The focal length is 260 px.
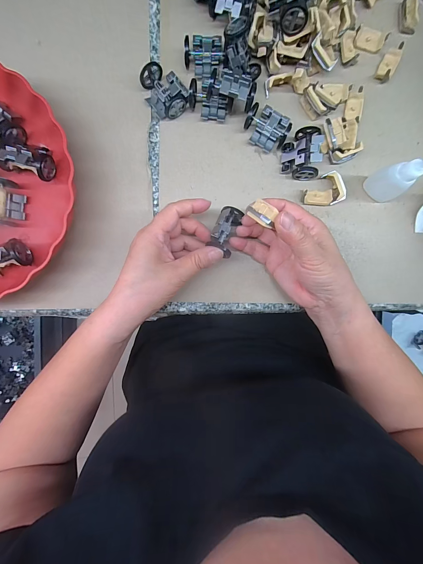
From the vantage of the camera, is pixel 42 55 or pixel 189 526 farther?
pixel 42 55

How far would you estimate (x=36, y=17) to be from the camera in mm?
295

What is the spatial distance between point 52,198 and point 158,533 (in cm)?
32.2

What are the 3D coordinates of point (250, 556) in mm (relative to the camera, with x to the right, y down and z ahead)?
(21, 147, 137)

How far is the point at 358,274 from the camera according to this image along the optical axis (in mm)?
304

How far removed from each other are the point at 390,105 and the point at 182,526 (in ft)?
1.459

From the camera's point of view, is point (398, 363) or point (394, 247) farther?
point (394, 247)

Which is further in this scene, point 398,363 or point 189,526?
point 398,363

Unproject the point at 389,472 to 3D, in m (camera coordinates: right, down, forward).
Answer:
(0.111, 0.118, 0.159)

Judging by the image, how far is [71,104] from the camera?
11.57 inches

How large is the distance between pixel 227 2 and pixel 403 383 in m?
0.441

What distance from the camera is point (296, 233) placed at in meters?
0.214

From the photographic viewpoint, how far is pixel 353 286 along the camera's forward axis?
0.248 metres

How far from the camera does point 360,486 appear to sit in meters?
0.156

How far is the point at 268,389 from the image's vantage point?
0.242 m

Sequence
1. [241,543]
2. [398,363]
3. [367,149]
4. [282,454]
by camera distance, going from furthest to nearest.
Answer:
[367,149] > [398,363] > [282,454] > [241,543]

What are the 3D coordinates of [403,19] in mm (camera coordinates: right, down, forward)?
(222, -302, 295)

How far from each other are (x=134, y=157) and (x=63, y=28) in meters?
0.169

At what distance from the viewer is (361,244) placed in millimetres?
301

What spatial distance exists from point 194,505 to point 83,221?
0.284 meters

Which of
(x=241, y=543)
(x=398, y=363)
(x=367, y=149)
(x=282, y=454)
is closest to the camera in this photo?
(x=241, y=543)

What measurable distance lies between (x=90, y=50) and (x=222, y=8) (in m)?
0.155

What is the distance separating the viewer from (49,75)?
29.4cm
